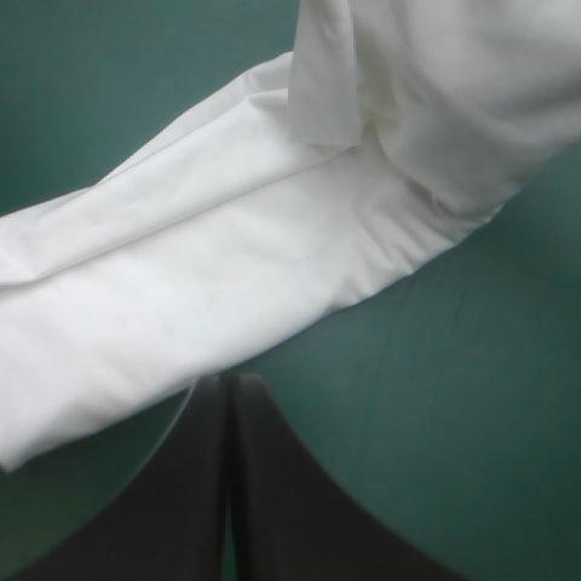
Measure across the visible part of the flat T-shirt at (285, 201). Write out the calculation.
Physical size ≈ 15.2 cm
Edge pixels: (216, 92), (352, 305)
Size in the image = √((352 - 216)² + (305 - 92)²) = 253 px
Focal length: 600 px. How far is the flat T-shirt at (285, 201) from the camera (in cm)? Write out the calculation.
Distance = focal length · physical size / size in the image = 600 · 15.2 / 253 = 36.0 cm
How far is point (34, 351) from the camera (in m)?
0.326
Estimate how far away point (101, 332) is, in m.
0.331
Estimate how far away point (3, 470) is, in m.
0.345
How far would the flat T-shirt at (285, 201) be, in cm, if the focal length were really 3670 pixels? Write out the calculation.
Distance = focal length · physical size / size in the image = 3670 · 15.2 / 253 = 220.5 cm
